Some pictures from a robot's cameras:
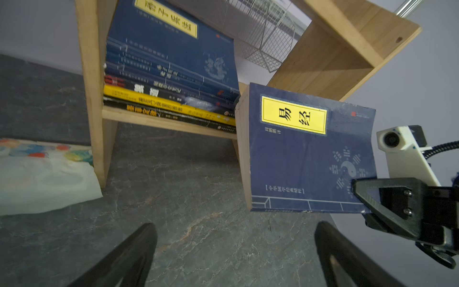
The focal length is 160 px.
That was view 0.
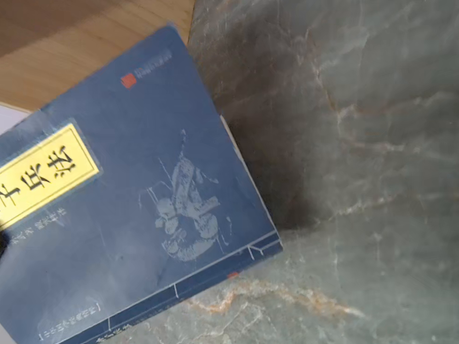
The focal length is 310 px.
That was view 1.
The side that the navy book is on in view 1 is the left.
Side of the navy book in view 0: left.
